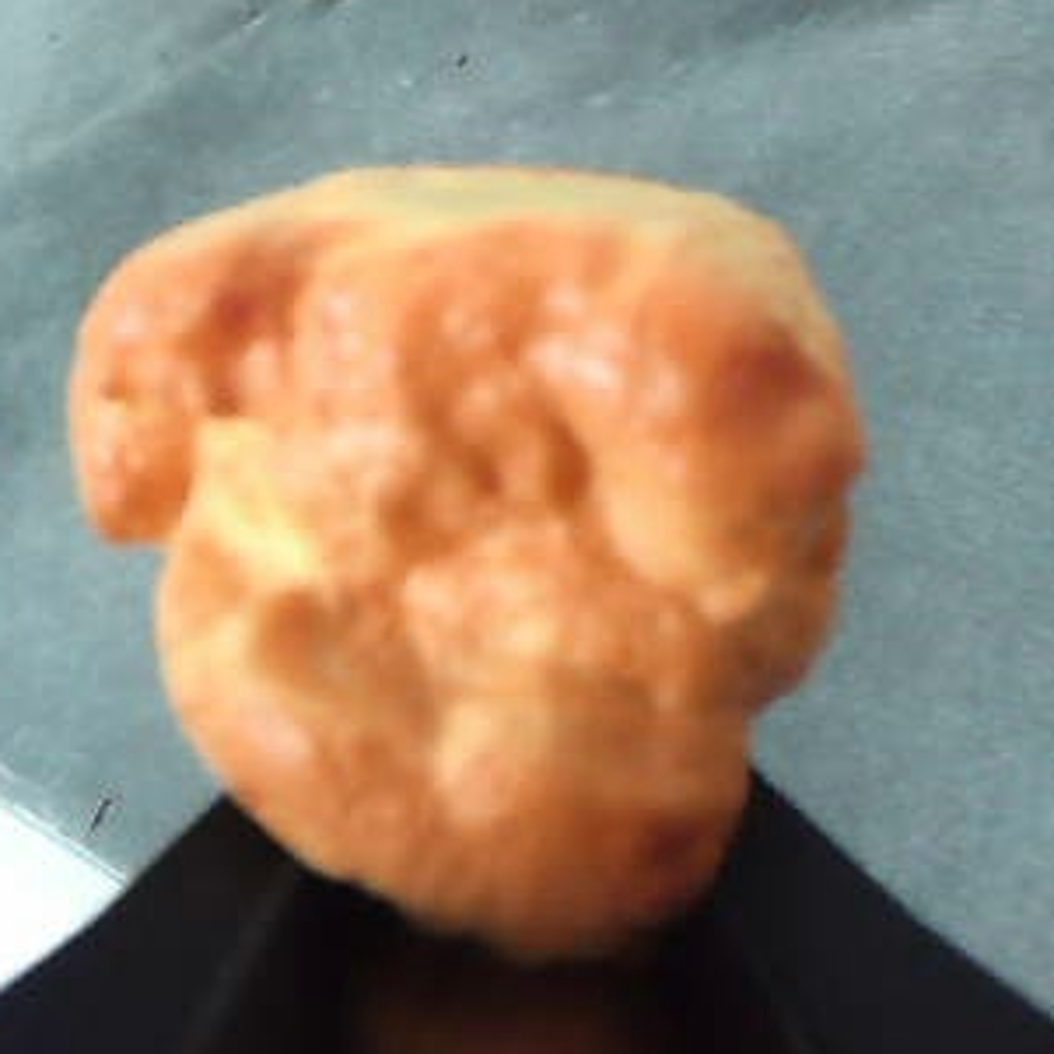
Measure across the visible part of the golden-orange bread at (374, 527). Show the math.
Real size ≈ 4.3 cm
Edge pixels: (78, 468), (827, 618)
Size in pixels = √((827 − 78)² + (618 − 468)²) = 764 px
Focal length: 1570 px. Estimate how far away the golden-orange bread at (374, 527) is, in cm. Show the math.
Distance = focal length × real size ÷ size in pixels = 1570 × 4.3 ÷ 764 = 8.8 cm
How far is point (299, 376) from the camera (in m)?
0.085
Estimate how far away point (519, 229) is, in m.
0.087
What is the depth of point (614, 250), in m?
0.084
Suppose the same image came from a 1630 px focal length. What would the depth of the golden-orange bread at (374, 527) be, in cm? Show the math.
Distance = focal length × real size ÷ size in pixels = 1630 × 4.3 ÷ 764 = 9.2 cm
